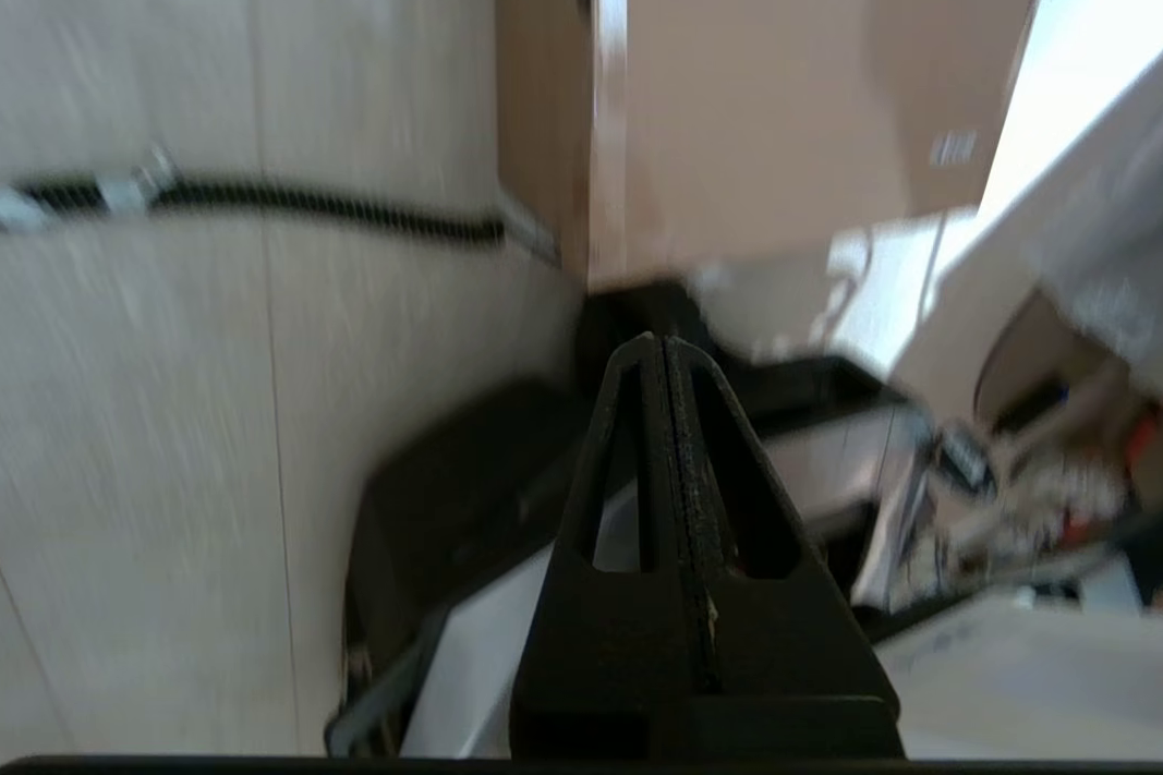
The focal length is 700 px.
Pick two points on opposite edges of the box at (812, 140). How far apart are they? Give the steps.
Physical size ≈ 37.0 cm
Edges: (499, 140), (997, 140)
Apparent size = 997 - 499 = 498 px
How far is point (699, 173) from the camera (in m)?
0.428
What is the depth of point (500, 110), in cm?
49.6
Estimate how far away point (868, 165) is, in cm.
48.4
